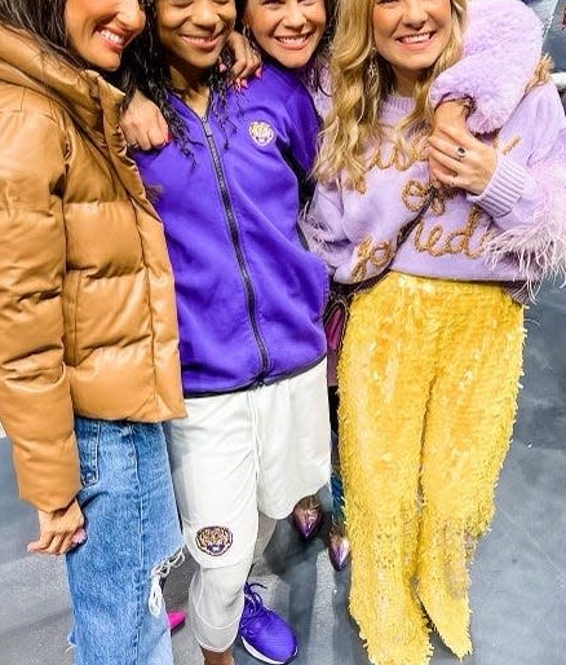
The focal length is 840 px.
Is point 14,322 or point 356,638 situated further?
point 356,638

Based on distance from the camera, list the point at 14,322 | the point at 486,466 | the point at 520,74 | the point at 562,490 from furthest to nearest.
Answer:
the point at 562,490 → the point at 486,466 → the point at 520,74 → the point at 14,322

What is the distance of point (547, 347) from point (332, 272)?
5.44 feet

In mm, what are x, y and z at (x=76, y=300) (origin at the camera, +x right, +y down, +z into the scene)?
(-321, -49, 1304)

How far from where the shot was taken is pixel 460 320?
1675 mm

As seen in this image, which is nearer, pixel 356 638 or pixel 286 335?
pixel 286 335

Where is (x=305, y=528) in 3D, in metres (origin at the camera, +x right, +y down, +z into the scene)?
(0.06, 0.55, 2.40)

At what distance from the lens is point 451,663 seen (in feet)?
6.89

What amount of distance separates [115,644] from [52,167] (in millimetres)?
889

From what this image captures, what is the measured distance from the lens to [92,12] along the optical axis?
1225mm

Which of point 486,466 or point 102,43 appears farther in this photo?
point 486,466

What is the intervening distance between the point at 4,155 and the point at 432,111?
774 mm

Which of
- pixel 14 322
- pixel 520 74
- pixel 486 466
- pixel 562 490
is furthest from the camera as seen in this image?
pixel 562 490

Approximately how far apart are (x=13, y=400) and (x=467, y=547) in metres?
1.18

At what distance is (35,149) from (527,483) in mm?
1924

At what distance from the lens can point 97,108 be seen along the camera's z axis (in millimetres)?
1231

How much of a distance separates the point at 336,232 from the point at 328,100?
0.85ft

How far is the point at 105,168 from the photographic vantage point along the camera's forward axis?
129 centimetres

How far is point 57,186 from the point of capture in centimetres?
123

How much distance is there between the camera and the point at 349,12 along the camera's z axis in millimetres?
1527

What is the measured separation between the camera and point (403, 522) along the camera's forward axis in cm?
194

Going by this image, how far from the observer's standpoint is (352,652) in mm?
2131

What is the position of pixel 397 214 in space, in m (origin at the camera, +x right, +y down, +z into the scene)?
(0.22, -0.22, 1.58)
